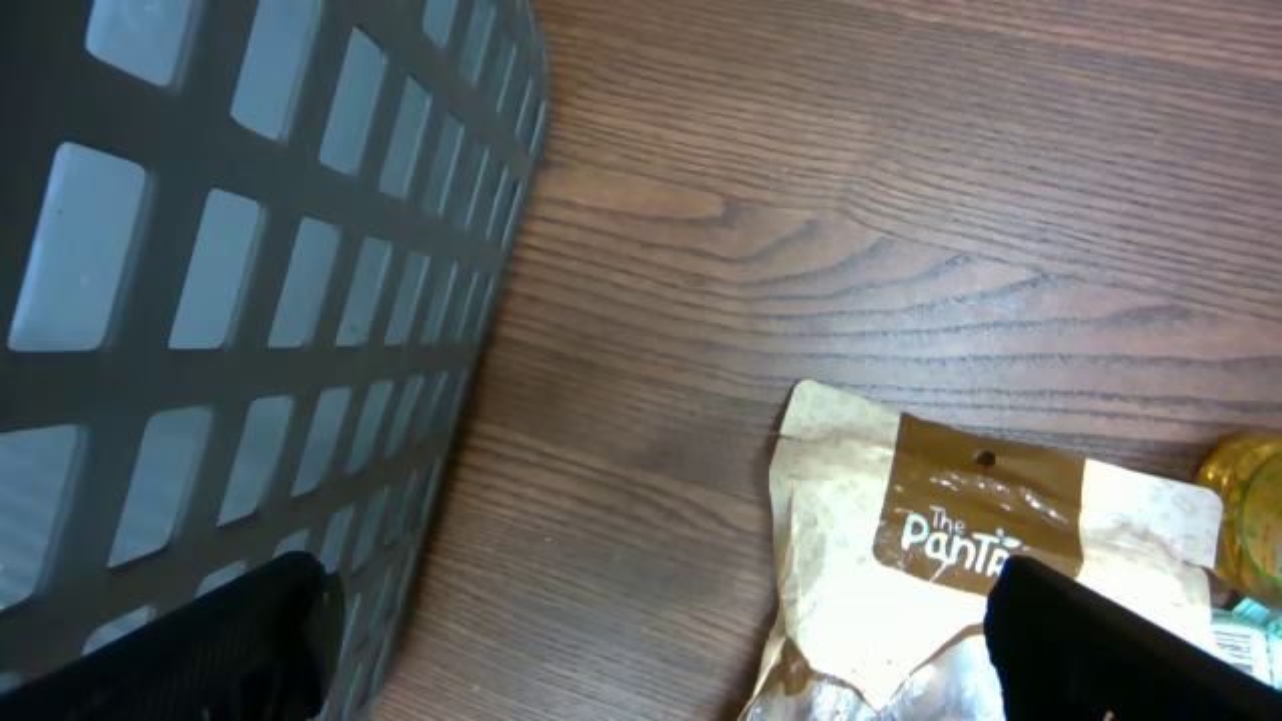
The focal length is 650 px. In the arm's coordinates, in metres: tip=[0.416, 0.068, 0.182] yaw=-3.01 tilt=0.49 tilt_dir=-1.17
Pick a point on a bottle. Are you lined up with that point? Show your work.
Bottle: at (1238, 471)
Where the gripper would land: (701, 448)
Gap right in the picture: about 0.193 m
Gap up in the picture: about -0.001 m
Picture right, in the arm's axes = (cos(yaw), sin(yaw)) = (cos(-3.01), sin(-3.01)) = (-0.991, -0.131)
Picture up, in the arm's axes = (-sin(yaw), cos(yaw)) = (0.131, -0.991)
Move = gap right * picture right + gap up * picture up = 0.193 * (-0.991, -0.131) + (-0.001) * (0.131, -0.991) = (-0.191, -0.024) m
New position = tip + move = (0.416, 0.068) + (-0.191, -0.024) = (0.225, 0.044) m
Length of the move = sqrt((-0.191)^2 + (-0.024)^2) = 0.193 m
Lined up (within 0.02 m)? 0.193 >= 0.02, so no
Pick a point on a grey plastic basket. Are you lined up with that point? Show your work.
Grey plastic basket: at (269, 153)
Where the gripper would land: (701, 448)
Gap right in the picture: about -0.072 m
Gap up in the picture: about 0.073 m
Picture right, in the arm's axes = (cos(yaw), sin(yaw)) = (cos(-3.01), sin(-3.01)) = (-0.991, -0.131)
Picture up, in the arm's axes = (-sin(yaw), cos(yaw)) = (0.131, -0.991)
Move = gap right * picture right + gap up * picture up = -0.072 * (-0.991, -0.131) + 0.073 * (0.131, -0.991) = (0.081, -0.063) m
New position = tip + move = (0.416, 0.068) + (0.081, -0.063) = (0.497, 0.005) m
Length of the move = sqrt(0.081^2 + (-0.063)^2) = 0.103 m
Lined up (within 0.02 m)? 0.103 >= 0.02, so no
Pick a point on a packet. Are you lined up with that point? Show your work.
Packet: at (910, 501)
Where the gripper would land: (701, 448)
Gap right in the picture: about 0.079 m
Gap up in the picture: about -0.014 m
Picture right, in the arm's axes = (cos(yaw), sin(yaw)) = (cos(-3.01), sin(-3.01)) = (-0.991, -0.131)
Picture up, in the arm's axes = (-sin(yaw), cos(yaw)) = (0.131, -0.991)
Move = gap right * picture right + gap up * picture up = 0.079 * (-0.991, -0.131) + (-0.014) * (0.131, -0.991) = (-0.080, 0.004) m
New position = tip + move = (0.416, 0.068) + (-0.080, 0.004) = (0.336, 0.072) m
Length of the move = sqrt((-0.080)^2 + 0.004^2) = 0.080 m
Lined up (within 0.02 m)? 0.080 >= 0.02, so no
